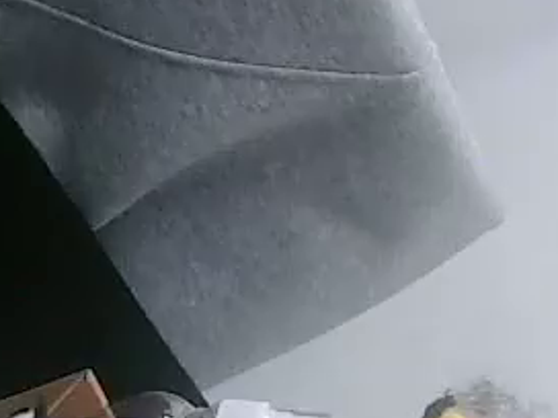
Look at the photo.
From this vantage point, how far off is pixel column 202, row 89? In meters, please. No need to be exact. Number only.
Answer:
0.44
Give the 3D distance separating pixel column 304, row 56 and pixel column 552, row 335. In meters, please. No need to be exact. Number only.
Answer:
0.60
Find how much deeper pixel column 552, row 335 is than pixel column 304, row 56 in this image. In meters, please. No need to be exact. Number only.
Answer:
0.51
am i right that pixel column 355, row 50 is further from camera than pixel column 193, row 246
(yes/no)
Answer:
no
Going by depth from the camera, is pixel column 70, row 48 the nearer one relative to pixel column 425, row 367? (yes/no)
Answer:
yes
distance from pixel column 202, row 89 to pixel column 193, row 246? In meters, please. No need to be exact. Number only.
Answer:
0.12
